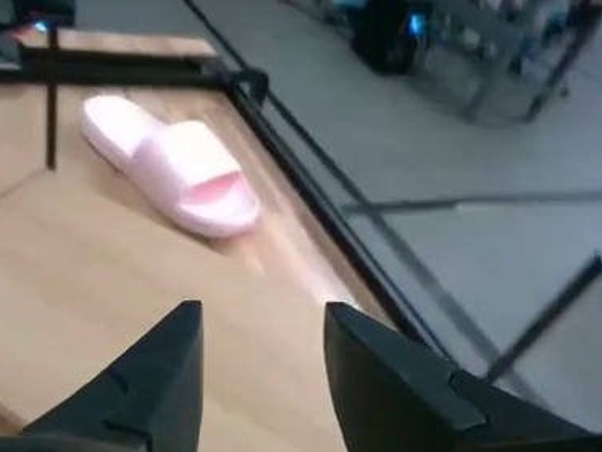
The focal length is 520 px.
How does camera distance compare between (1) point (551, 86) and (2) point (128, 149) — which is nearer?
(2) point (128, 149)

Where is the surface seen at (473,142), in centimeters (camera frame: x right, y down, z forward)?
(98.7, -48.2, 322.1)

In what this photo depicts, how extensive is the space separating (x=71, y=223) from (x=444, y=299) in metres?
1.805

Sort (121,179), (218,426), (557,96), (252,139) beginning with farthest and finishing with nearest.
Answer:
1. (557,96)
2. (252,139)
3. (121,179)
4. (218,426)

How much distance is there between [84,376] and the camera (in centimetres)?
30.4

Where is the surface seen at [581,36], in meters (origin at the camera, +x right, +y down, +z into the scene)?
(1.721, -1.176, 3.522)

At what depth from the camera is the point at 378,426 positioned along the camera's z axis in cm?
8.0

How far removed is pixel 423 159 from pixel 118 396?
292.5 cm

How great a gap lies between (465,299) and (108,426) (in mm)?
2130

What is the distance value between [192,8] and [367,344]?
13.255ft

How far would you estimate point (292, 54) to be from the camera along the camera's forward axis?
3559 mm

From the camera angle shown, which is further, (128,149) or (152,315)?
(128,149)

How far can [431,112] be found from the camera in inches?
134.81

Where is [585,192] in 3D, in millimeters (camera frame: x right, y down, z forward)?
(1551, -182, 3136)

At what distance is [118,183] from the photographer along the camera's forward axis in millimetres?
529

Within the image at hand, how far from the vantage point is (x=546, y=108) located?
4051 millimetres

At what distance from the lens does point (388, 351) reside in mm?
83

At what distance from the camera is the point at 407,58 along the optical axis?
3679 mm

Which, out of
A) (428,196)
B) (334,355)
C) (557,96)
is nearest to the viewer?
(334,355)

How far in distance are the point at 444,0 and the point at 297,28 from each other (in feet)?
3.556

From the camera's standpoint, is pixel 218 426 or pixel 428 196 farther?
pixel 428 196

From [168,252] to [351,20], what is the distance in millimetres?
4278

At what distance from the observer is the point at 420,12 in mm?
3492
